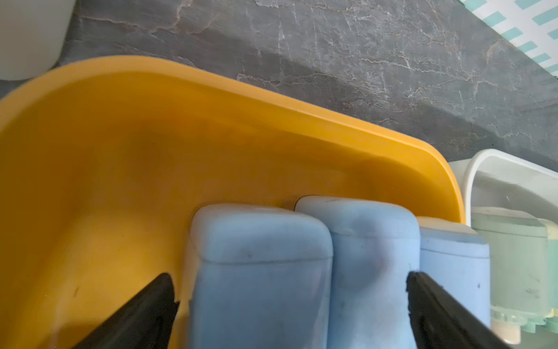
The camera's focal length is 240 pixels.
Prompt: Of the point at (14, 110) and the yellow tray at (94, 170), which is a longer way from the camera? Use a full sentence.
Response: Between the point at (14, 110) and the yellow tray at (94, 170), the one lying at greater depth is the yellow tray at (94, 170).

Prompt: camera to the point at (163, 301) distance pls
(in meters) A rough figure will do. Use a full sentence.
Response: From where the picture was taken, the point at (163, 301) is about 0.10 m away.

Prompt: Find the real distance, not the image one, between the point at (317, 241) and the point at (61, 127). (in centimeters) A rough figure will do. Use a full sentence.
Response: A straight line from the point at (317, 241) to the point at (61, 127) would be 11 cm long.

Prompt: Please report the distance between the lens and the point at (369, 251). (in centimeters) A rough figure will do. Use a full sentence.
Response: The point at (369, 251) has a depth from the camera of 10 cm.

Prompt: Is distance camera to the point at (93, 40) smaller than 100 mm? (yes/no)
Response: No

